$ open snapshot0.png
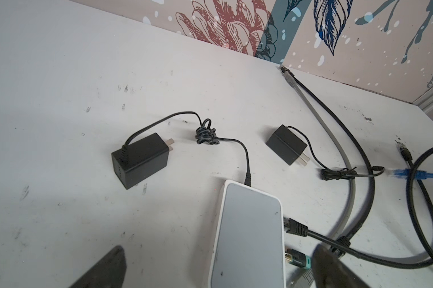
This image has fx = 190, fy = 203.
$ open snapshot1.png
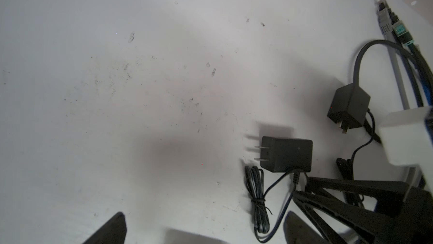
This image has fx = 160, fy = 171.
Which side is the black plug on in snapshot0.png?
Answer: Left.
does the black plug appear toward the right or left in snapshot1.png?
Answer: Right.
